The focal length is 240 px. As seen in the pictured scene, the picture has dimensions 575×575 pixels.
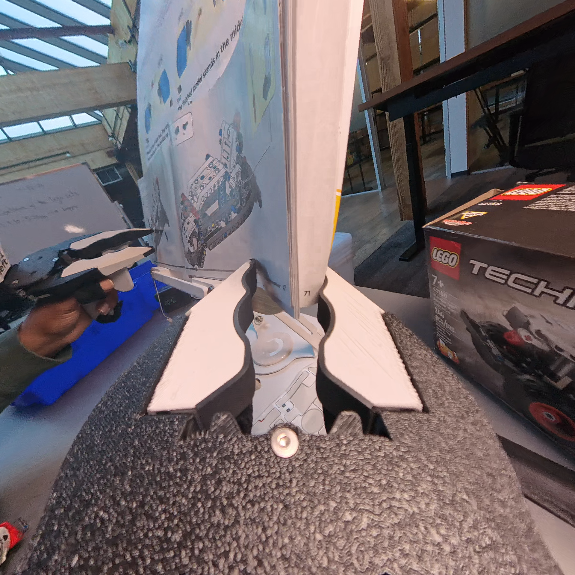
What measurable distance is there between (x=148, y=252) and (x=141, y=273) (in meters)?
0.599

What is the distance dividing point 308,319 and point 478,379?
0.720ft

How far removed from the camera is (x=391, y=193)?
135.23 inches

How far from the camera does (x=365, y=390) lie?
0.218 ft

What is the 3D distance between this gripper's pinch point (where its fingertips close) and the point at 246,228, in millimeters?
33

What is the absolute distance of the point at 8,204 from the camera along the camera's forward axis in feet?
5.995

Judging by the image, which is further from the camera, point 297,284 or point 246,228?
point 246,228

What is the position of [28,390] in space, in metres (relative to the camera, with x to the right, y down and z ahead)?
(-0.452, 0.180, 0.422)

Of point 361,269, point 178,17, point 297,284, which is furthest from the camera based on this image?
point 361,269

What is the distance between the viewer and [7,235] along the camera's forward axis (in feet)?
6.035

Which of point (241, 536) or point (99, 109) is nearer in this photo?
point (241, 536)

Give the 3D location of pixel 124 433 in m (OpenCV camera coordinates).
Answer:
(-0.038, 0.034, 0.057)

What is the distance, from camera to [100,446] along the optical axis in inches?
2.14

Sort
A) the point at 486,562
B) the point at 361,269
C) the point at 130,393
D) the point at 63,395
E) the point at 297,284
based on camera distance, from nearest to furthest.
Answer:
the point at 486,562 → the point at 130,393 → the point at 297,284 → the point at 63,395 → the point at 361,269

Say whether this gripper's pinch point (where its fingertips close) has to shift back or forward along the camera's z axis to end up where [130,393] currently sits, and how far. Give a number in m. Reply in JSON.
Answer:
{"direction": "back", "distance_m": 0.087}

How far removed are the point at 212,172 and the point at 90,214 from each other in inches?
105.03

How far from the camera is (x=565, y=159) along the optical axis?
1.309 metres

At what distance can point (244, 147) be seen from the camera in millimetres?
133

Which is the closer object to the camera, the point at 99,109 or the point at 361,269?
the point at 361,269

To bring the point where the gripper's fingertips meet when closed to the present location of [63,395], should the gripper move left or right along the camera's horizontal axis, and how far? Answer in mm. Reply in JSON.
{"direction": "left", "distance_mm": 430}

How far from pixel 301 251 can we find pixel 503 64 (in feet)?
5.196

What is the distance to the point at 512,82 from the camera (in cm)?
321.3

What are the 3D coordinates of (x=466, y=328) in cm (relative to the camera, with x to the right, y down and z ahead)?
(14.5, 3.3, 19.6)

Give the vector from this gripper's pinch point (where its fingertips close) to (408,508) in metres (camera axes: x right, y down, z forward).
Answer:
(0.021, 0.054, -0.110)

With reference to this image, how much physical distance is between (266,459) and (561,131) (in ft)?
7.366

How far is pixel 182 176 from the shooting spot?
21.1 cm

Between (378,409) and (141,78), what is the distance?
407 millimetres
